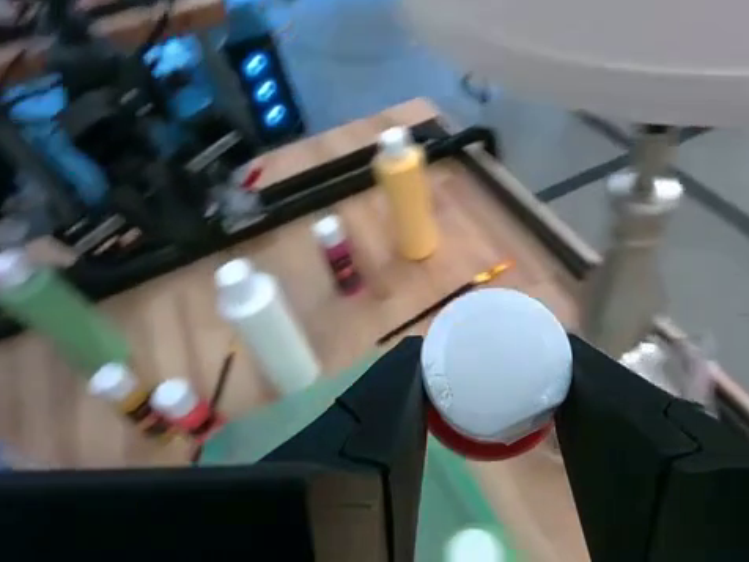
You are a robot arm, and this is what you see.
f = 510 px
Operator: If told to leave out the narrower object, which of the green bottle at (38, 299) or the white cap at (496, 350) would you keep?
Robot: the green bottle
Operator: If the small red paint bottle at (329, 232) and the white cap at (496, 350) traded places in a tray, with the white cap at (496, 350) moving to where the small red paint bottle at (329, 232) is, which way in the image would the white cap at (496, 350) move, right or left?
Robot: left
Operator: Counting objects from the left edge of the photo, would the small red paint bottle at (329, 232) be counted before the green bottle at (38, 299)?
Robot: no
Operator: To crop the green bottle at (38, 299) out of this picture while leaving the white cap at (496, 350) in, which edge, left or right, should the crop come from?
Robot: left
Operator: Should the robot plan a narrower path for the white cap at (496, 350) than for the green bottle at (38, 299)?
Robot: yes
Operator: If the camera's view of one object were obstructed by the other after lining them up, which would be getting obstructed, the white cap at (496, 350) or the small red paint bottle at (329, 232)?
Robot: the small red paint bottle
